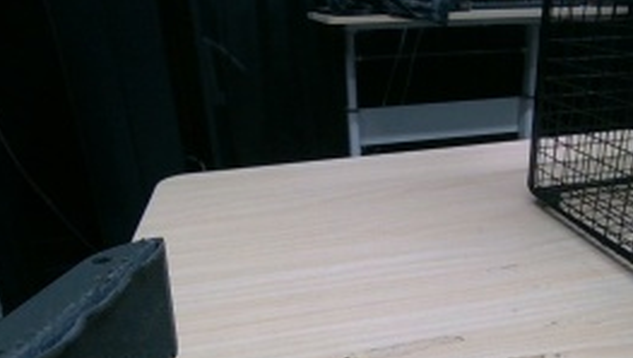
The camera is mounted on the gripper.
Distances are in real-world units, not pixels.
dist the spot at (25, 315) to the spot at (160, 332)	2.4 centimetres
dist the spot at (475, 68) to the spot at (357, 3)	79.9 centimetres
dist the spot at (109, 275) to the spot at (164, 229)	36.0 centimetres
